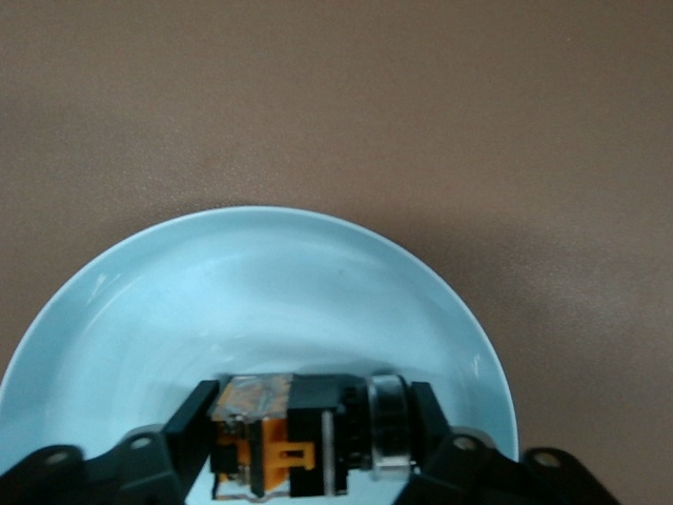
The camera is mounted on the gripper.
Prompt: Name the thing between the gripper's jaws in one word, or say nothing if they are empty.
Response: Switch

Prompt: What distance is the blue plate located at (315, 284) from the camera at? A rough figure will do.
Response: It's roughly 15 centimetres from the lens.

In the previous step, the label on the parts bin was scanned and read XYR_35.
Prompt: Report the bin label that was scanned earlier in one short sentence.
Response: The scanned bin label was XYR_35.

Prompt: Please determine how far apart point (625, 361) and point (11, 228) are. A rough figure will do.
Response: ~25 centimetres

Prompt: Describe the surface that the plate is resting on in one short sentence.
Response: The plate rests on a plain brown surface.

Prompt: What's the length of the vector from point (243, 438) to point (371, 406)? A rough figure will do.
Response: 4 centimetres

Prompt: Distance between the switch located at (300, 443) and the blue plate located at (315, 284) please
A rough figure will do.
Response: Around 5 centimetres, point to point.

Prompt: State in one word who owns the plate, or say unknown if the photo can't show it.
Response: Unknown

